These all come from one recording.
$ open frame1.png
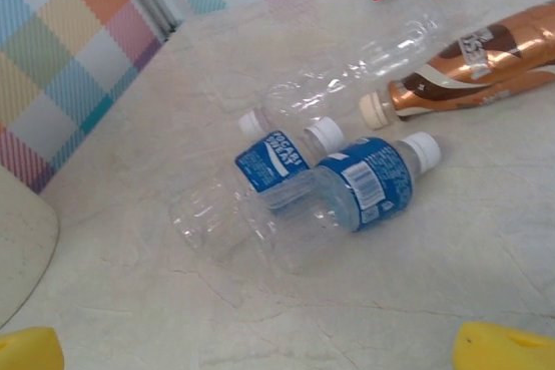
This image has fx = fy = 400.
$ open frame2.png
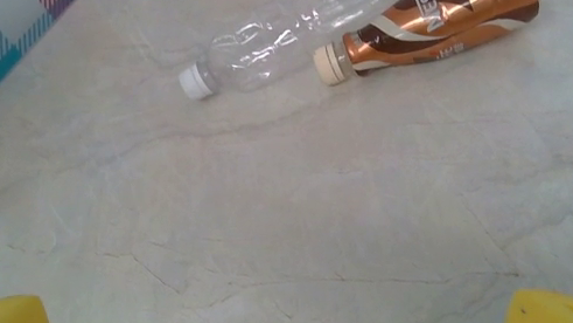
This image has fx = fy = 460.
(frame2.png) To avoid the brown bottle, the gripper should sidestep left.
